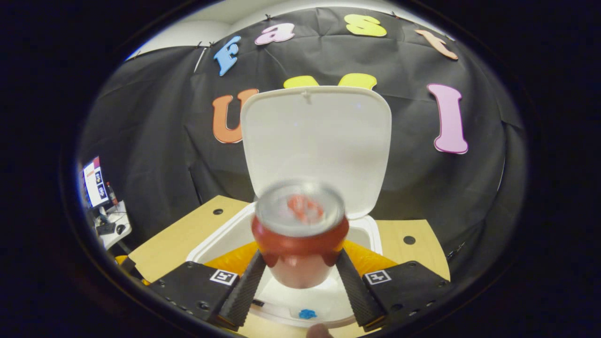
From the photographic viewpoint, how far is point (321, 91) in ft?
0.470

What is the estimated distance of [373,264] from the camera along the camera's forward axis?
81 millimetres

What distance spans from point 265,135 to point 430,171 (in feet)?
1.823

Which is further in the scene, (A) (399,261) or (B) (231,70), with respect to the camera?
(B) (231,70)

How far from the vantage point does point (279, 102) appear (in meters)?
0.162

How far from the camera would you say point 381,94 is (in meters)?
0.386

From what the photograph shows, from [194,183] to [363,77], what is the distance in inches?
47.10

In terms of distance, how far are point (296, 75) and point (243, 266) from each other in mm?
645

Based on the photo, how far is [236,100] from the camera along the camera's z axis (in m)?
0.592

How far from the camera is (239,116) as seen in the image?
609 millimetres

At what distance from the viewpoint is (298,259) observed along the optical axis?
78mm

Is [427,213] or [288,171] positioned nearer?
[288,171]

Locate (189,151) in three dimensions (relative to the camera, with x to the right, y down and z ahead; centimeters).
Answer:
(-75.5, -17.9, 78.1)

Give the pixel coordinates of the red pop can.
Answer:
(300,234)

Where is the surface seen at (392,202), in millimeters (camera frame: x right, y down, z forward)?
(353, 121, 505)

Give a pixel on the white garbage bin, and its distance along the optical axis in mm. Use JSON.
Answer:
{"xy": [361, 234], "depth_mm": 178}

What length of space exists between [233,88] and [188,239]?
2.712 ft

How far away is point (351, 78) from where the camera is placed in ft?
1.314

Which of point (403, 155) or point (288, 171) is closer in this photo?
point (288, 171)
